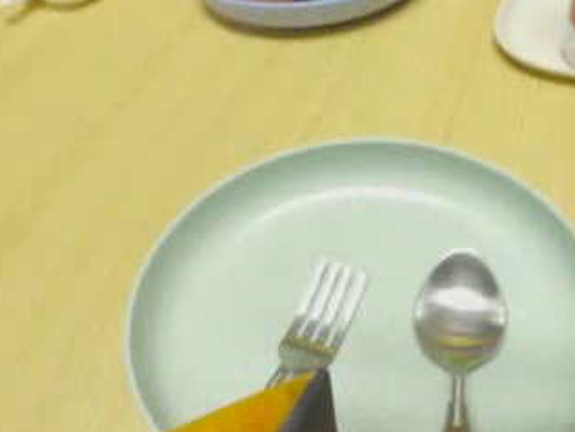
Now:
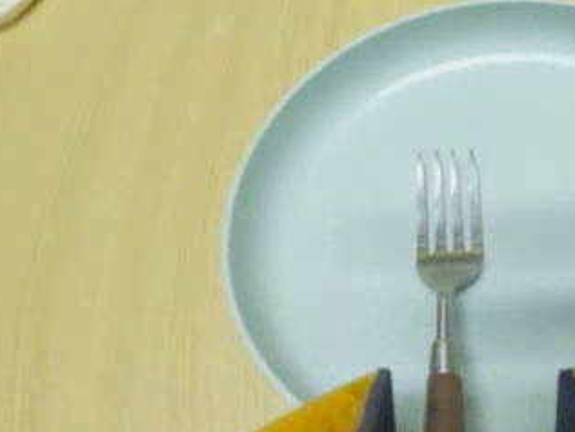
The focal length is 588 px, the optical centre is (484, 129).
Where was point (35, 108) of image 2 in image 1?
[55, 99]
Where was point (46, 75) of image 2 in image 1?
[75, 73]
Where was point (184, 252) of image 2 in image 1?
[116, 267]
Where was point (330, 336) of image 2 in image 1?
[187, 371]
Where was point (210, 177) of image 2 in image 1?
[160, 216]
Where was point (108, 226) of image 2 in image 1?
[69, 224]
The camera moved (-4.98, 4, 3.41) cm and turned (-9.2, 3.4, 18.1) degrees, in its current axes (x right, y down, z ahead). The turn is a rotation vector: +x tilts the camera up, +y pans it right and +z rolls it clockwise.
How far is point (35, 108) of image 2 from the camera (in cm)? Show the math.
Match in image 1: (55, 99)
Lens distortion: too large to triangulate
Depth by eye: about 29.4 cm
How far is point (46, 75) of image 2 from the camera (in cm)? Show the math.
Match in image 1: (75, 73)
Lens distortion: too large to triangulate
Depth by eye: about 31.3 cm
